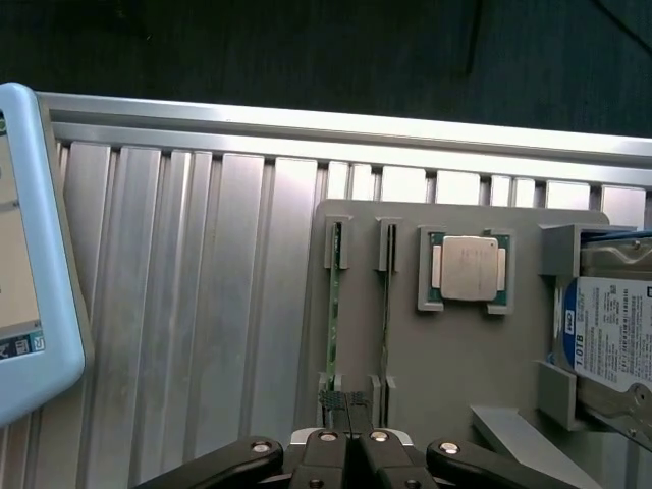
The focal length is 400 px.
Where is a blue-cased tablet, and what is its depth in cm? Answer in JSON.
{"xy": [46, 351], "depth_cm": 25.9}
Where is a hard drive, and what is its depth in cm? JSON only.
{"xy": [603, 306], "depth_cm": 22.2}
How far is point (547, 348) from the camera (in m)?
0.280
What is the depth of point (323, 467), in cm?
8.2
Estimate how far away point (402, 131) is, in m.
0.296
